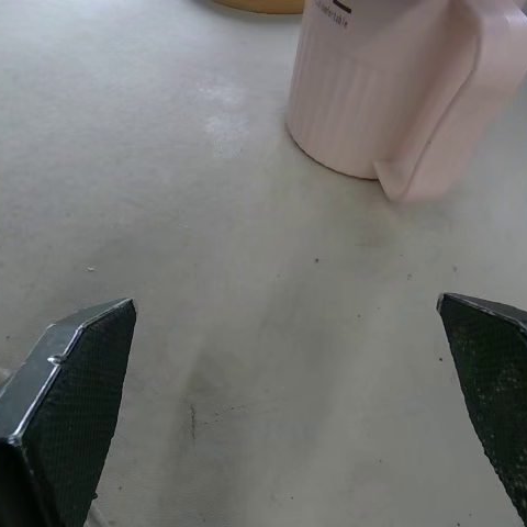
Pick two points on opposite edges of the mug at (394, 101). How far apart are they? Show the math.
Real size ≈ 8.7 cm
Edge pixels: (289, 101), (507, 101)
Apparent size = 507 − 289 = 218 px
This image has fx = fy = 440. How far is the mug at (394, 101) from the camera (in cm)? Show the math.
Distance = focal length × real size ÷ apparent size = 440 × 8.7 ÷ 218 = 17.6 cm
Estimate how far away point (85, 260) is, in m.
0.15
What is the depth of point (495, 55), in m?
0.14
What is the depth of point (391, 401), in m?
0.13
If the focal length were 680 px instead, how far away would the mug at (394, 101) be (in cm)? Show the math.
Distance = focal length × real size ÷ apparent size = 680 × 8.7 ÷ 218 = 27.1 cm
